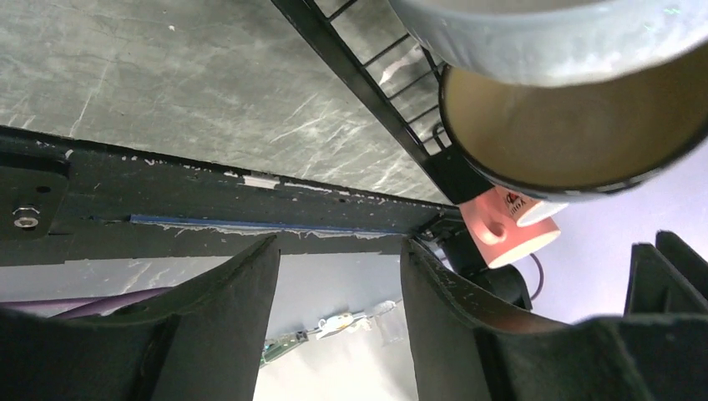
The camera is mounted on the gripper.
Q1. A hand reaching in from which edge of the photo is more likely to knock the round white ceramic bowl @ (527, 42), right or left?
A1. Right

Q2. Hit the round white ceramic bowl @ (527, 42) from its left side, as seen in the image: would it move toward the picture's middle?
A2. No

